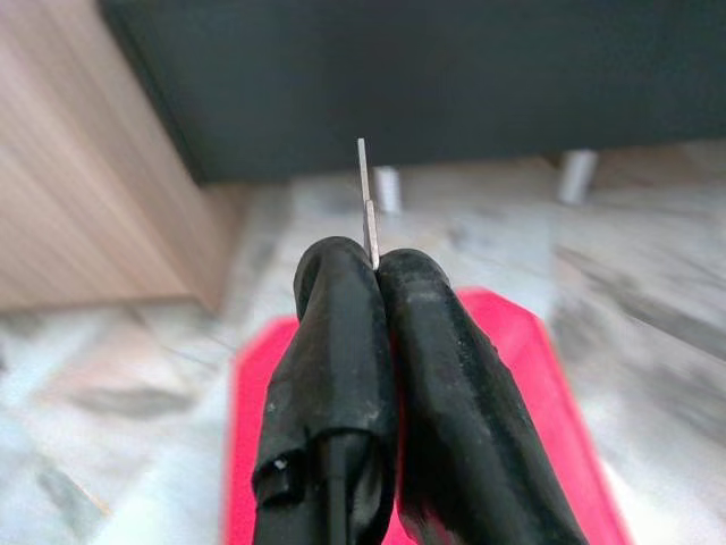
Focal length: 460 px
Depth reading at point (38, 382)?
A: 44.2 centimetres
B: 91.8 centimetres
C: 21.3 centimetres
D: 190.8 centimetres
B
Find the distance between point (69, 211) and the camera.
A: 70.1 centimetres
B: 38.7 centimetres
A
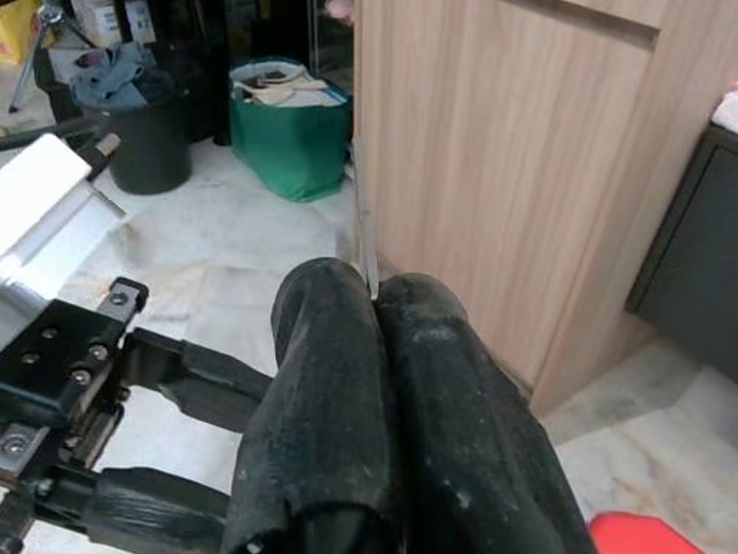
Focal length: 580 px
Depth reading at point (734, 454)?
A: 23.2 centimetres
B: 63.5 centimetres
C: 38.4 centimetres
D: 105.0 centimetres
D
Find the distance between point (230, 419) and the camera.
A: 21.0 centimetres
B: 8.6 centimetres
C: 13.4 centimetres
A
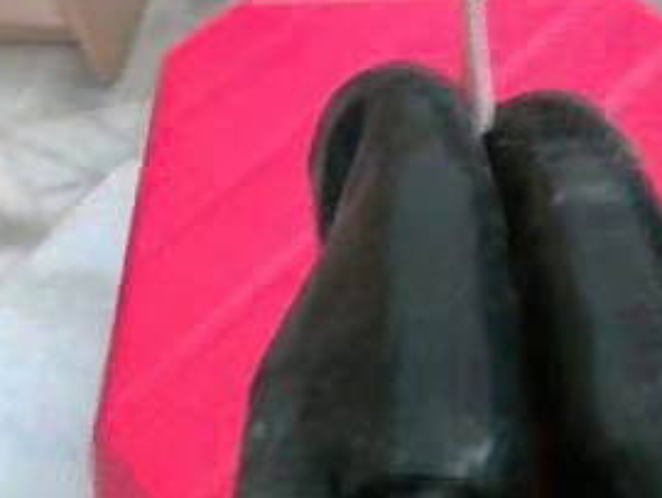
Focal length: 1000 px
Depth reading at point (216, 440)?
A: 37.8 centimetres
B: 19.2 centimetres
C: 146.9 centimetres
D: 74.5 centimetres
A
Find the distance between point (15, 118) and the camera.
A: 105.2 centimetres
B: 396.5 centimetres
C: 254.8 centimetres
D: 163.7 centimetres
A
